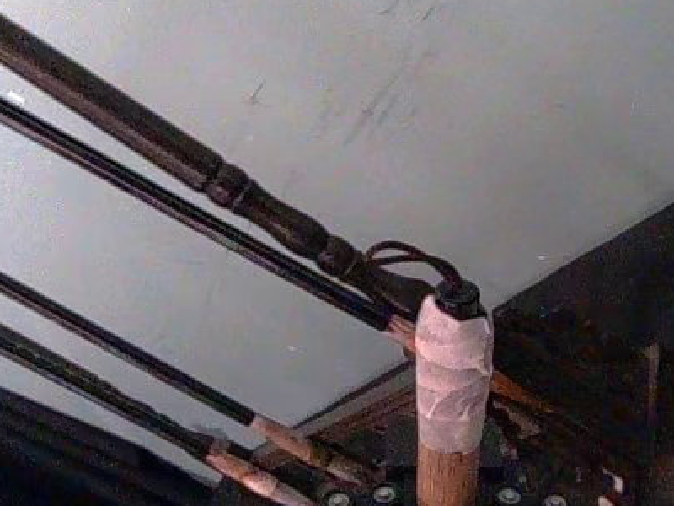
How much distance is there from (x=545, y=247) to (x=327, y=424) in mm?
189

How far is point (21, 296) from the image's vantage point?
305 millimetres

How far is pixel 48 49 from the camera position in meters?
0.195

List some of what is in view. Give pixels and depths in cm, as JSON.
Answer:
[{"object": "handle", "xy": [449, 471], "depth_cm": 13.9}]

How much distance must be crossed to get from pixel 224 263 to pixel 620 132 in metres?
0.346

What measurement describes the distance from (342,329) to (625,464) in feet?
1.212

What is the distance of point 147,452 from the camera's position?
1.080m

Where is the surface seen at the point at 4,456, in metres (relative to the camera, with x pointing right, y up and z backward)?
(-0.479, -0.294, -1.029)

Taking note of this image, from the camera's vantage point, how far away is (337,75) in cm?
36.9

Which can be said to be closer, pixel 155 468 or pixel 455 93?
pixel 455 93

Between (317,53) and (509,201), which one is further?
(509,201)

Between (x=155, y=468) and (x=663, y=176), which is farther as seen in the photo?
(x=155, y=468)

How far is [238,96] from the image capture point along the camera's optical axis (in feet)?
1.343

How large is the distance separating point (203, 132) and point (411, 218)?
0.149 meters

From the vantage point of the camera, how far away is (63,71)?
195 millimetres

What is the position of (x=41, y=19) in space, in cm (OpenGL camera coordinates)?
(-17.7, 14.2, -41.4)

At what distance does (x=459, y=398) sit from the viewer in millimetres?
128

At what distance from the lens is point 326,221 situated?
47.7 centimetres
